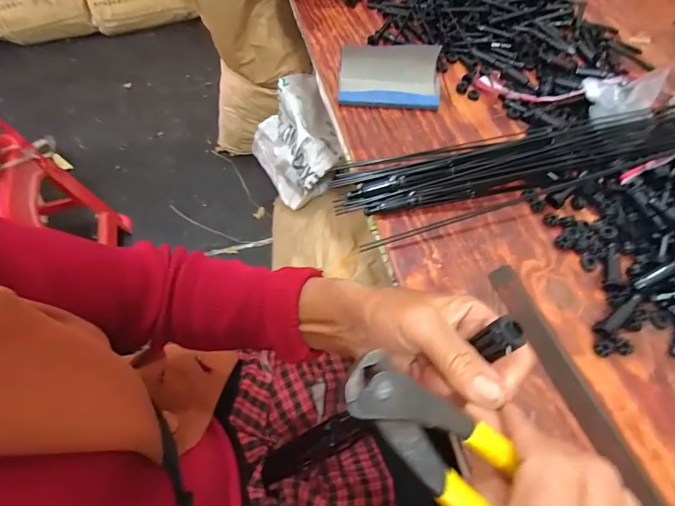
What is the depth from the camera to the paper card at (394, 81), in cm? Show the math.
Opposite edges: (337, 80), (439, 81)
True span across the line of sight ≈ 16.2 cm
Span in the image = √((439 - 337)² + (81 - 80)²) = 102 px
Focal length ≈ 400 px
Distance from the camera = focal length × true span / span in the image = 400 × 16.2 / 102 = 63.5 cm
